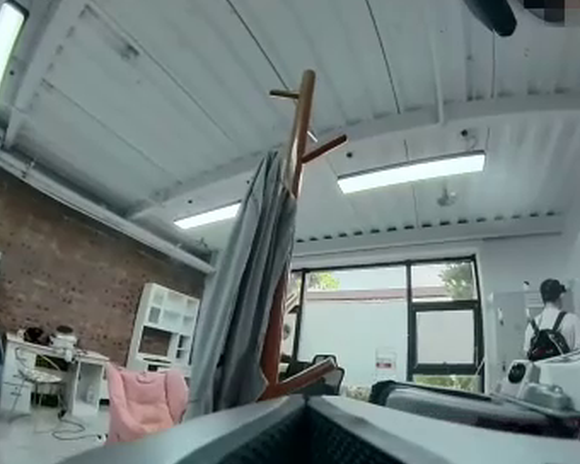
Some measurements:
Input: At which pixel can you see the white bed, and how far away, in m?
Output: not found
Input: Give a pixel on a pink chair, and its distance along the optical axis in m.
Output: 149,400, 1.41 m
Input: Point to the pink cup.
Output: pink cup not visible
